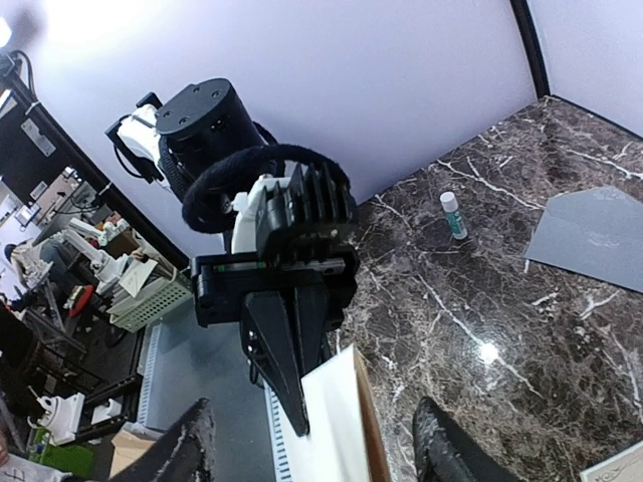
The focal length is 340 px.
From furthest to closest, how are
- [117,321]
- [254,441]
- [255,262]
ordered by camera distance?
[117,321] > [254,441] > [255,262]

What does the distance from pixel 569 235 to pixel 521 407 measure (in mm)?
268

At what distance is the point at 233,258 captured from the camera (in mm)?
190

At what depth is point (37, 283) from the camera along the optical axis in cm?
265.1

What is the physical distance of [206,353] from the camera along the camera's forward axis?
68.3cm

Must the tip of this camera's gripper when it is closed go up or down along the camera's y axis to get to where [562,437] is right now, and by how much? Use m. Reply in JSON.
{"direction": "down", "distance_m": 0.164}

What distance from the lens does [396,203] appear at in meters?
0.693

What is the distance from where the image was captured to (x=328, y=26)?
1.868ft

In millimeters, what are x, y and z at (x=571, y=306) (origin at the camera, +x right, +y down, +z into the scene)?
(340, 85, 359)

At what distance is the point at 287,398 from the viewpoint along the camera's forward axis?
0.533ft

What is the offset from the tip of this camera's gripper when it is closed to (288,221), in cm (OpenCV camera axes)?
(-0.9, -6.0, 3.5)

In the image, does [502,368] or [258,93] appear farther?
[258,93]

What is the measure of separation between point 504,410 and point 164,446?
1.316ft

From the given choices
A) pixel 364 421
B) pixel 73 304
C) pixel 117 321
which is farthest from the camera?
pixel 73 304

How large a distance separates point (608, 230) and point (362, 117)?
1.693ft

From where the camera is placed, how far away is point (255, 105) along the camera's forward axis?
63.8 centimetres

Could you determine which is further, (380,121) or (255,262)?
(380,121)

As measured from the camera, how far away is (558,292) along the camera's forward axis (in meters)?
0.382

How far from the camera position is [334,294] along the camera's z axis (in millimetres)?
227

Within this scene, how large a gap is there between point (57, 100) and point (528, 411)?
3.107 ft

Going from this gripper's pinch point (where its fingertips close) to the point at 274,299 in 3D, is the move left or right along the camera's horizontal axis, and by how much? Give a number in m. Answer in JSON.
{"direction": "left", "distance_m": 0.020}

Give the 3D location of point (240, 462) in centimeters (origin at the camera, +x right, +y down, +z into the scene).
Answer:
(-11.3, 34.7, 45.9)

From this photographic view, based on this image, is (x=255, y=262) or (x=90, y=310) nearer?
(x=255, y=262)

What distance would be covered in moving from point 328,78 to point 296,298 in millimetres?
570

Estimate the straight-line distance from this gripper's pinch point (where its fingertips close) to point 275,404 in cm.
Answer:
46.8

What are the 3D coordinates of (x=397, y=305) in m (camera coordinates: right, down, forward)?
(0.134, 0.100, 0.524)

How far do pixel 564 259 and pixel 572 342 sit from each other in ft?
0.429
